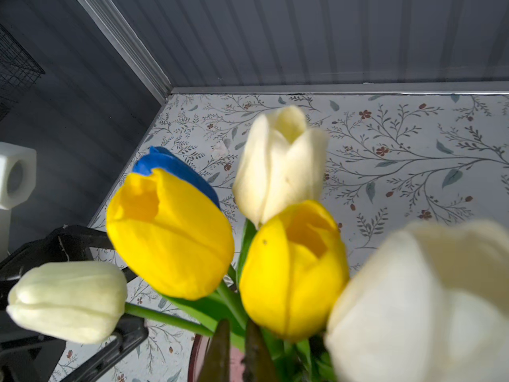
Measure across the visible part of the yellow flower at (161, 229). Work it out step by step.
Physical span ≈ 4.2 cm
Endpoints: (113, 197), (225, 272)
Span in the image = √((225 − 113)² + (272 − 197)²) = 135 px
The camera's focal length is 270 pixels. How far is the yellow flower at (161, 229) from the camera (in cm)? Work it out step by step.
Depth = focal length × physical span / span in the image = 270 × 4.2 / 135 = 8.4 cm
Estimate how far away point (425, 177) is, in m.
0.353
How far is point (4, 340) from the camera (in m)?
0.117
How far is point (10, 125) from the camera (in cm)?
51.9
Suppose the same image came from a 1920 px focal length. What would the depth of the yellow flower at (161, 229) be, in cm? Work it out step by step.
Depth = focal length × physical span / span in the image = 1920 × 4.2 / 135 = 59.7 cm
